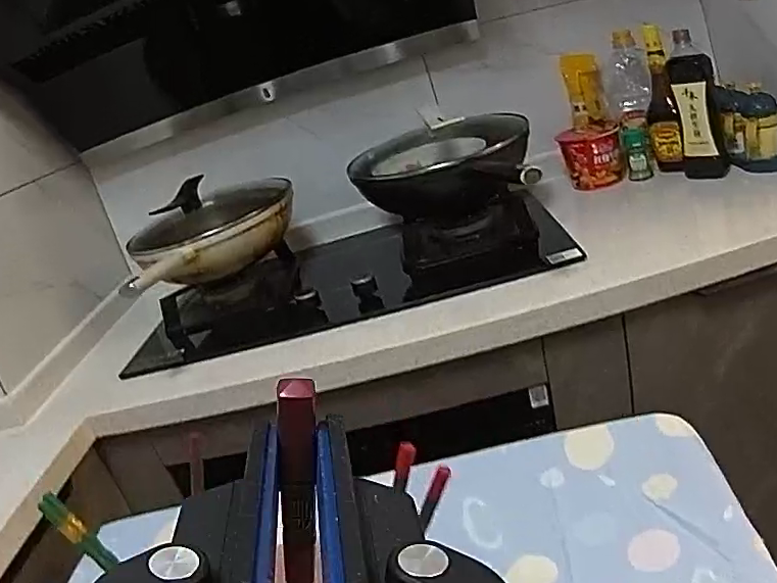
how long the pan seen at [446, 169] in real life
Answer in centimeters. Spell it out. twenty-eight centimetres
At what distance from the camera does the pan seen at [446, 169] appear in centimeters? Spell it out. ninety-one centimetres
